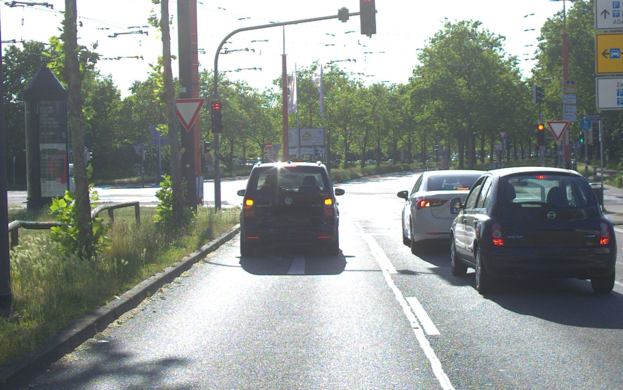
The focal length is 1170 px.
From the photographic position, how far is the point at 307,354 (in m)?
9.58

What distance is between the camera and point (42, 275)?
12.2m

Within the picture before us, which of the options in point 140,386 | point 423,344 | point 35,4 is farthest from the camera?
point 35,4

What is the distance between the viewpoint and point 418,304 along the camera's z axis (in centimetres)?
1309

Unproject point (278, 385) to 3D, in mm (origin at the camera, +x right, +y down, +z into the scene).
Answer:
(-233, 1325, 8251)

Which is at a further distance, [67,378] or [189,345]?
[189,345]

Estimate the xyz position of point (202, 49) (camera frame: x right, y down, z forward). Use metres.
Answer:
(-4.82, -6.40, 51.91)

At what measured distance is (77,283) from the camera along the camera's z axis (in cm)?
1288

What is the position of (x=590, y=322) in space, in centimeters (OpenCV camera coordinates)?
(277, 126, 1165)

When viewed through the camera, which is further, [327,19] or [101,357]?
[327,19]

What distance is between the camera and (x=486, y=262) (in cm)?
1424

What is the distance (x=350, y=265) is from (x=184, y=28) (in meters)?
8.01

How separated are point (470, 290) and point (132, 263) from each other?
458 centimetres

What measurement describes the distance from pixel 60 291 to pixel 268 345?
123 inches

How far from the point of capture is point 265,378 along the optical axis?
8.57 m

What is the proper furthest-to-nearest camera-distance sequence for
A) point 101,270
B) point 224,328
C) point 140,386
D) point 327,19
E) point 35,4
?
point 327,19
point 35,4
point 101,270
point 224,328
point 140,386

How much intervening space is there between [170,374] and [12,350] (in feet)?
3.91

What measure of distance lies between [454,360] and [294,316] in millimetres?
3098

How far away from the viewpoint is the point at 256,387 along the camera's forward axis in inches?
324

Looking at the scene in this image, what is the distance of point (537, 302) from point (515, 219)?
1132mm

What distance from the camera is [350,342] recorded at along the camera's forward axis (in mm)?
10318

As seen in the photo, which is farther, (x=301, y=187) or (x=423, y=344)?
(x=301, y=187)

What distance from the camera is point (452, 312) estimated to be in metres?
12.3
